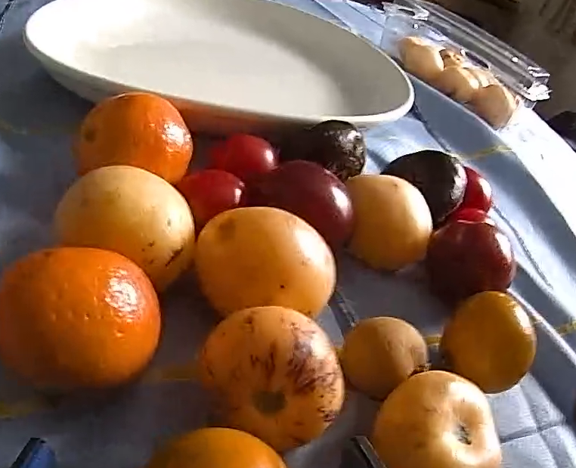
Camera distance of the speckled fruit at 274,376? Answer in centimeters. 11.2 centimeters
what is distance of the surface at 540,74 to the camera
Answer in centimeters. 41.6 centimeters
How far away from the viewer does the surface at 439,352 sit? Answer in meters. 0.174 meters
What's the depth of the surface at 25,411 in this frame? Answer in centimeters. 10.8 centimeters
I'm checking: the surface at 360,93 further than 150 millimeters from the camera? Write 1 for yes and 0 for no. 1
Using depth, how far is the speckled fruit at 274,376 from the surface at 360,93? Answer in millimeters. 258 millimeters
